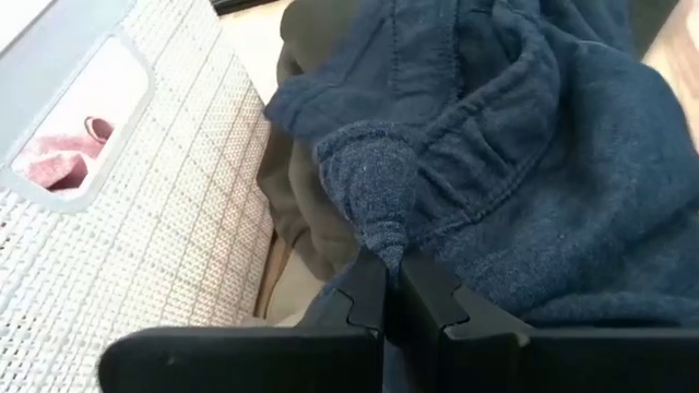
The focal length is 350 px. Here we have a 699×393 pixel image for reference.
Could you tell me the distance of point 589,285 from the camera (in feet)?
0.384

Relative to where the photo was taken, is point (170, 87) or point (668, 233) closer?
point (668, 233)

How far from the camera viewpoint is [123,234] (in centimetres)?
17.1

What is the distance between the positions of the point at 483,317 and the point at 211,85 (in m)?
0.235

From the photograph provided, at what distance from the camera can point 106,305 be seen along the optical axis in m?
0.160

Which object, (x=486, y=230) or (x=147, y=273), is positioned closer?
(x=486, y=230)

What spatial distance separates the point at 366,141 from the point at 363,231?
2.9 centimetres

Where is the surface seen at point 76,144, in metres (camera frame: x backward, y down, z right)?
(-0.150, -0.024, -0.118)

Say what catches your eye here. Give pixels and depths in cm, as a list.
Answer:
- navy garment (376, 207): 10.3 cm

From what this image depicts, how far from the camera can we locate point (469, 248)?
122 mm

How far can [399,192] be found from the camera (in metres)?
0.104

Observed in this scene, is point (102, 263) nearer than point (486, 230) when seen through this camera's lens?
No

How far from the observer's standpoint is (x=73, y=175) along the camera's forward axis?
14.9 cm

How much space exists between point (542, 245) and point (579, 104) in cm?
6.4

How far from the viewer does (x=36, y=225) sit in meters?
0.136

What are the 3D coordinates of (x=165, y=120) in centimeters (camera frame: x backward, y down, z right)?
(-19.9, -4.5, -10.6)

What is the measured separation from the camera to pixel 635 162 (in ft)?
0.407

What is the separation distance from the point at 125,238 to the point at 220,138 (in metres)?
0.099
